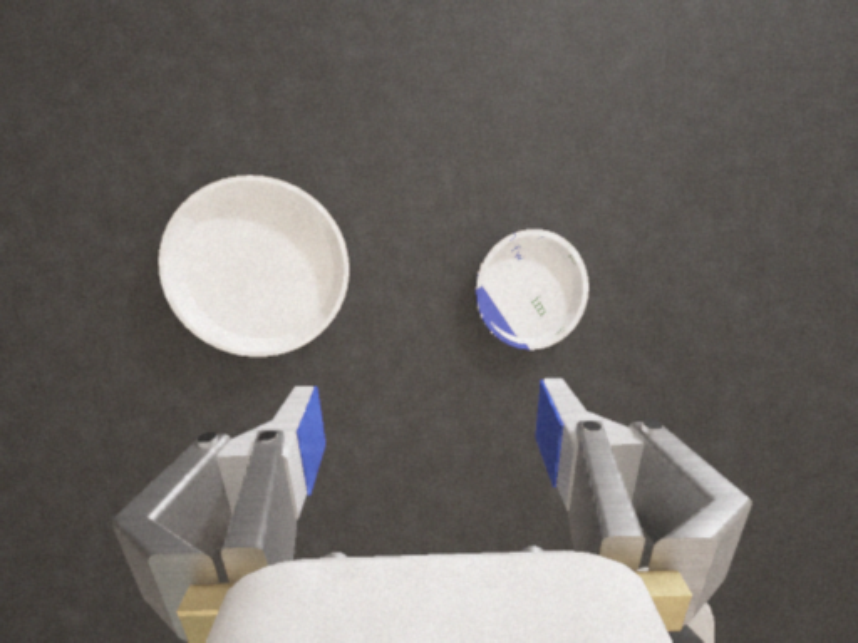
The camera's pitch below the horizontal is 77 deg.
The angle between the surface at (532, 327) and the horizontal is 1 deg.
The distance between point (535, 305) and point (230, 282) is 174 millimeters.
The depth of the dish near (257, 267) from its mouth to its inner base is 12 millimeters.
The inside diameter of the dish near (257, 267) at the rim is 86 millimeters.
